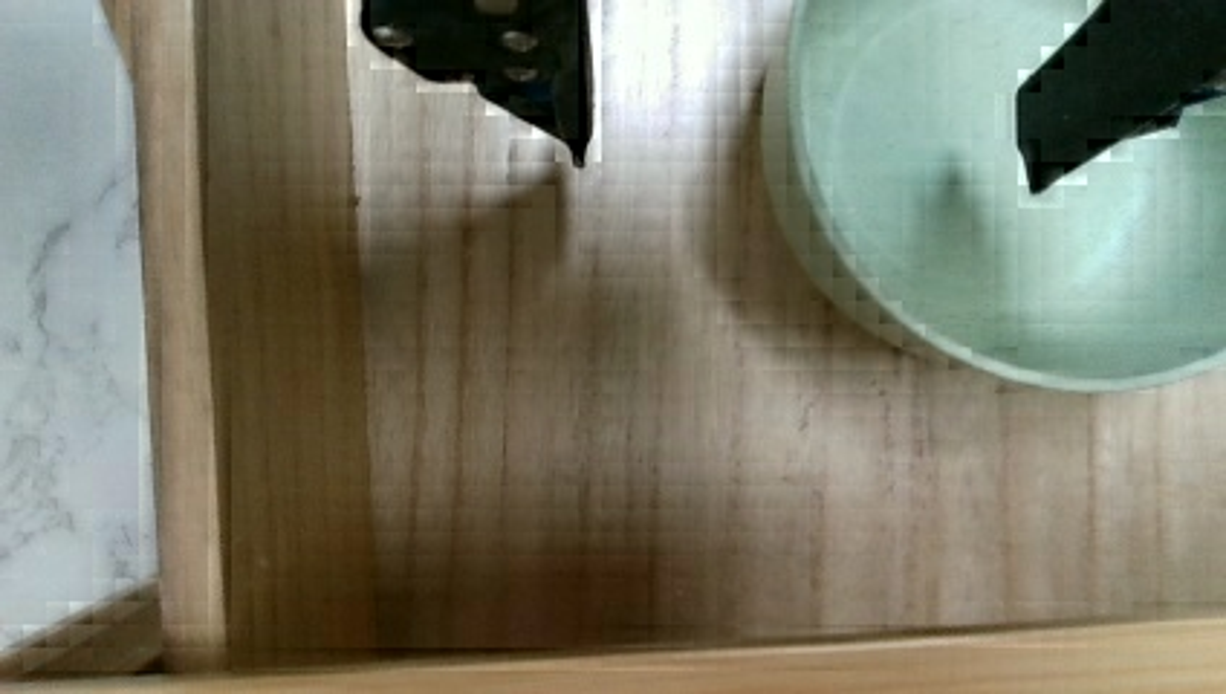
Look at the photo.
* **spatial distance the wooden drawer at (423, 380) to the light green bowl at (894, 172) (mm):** 121
